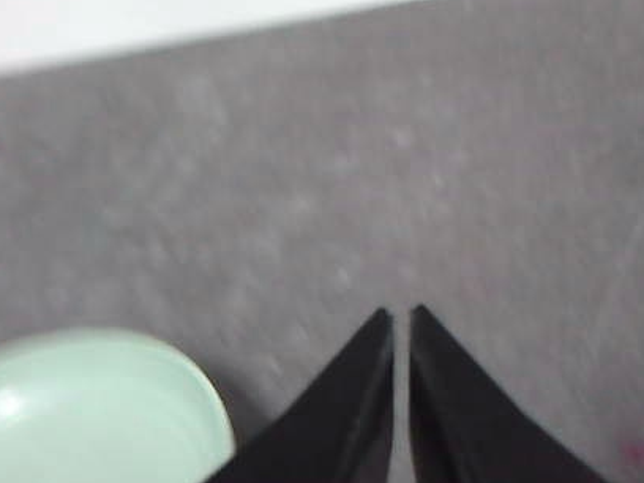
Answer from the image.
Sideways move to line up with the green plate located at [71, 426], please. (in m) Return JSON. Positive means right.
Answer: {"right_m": -0.144}
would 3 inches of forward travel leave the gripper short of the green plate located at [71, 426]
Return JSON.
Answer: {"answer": true}
